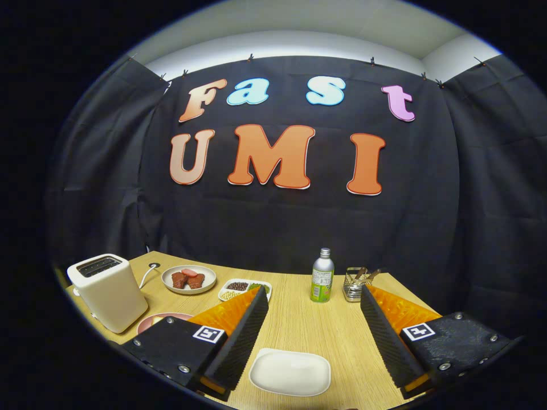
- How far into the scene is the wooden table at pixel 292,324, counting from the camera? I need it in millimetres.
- It's about 397mm away.
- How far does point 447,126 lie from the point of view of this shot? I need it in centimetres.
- Around 53.7cm.
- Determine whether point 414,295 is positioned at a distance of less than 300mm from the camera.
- no
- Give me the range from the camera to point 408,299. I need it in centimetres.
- 42.7cm, roughly.
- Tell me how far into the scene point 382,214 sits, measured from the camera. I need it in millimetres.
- I'd say 709mm.
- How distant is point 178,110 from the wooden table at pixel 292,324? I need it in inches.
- Looks like 55.1in.
